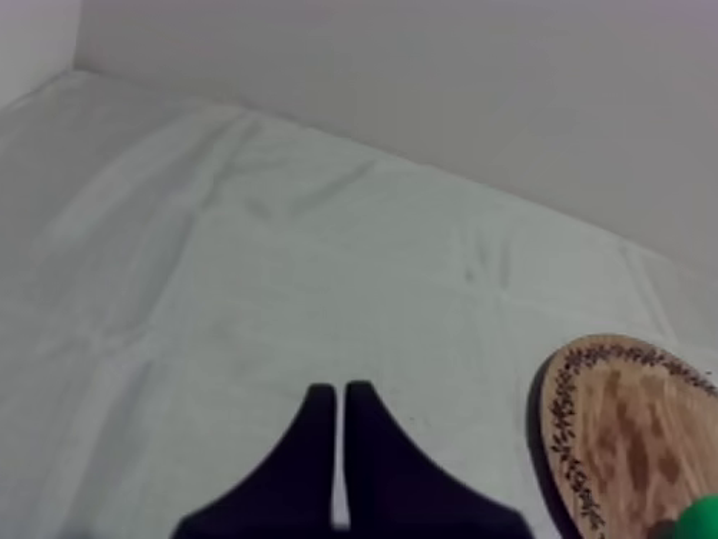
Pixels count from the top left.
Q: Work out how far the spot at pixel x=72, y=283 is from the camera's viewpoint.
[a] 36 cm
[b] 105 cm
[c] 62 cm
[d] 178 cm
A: [a] 36 cm
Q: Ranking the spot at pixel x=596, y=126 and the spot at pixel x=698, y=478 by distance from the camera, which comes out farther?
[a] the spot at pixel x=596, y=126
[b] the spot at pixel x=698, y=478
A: [a] the spot at pixel x=596, y=126
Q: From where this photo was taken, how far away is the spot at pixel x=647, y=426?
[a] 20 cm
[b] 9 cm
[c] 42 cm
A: [c] 42 cm
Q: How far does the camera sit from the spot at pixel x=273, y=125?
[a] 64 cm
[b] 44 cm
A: [a] 64 cm
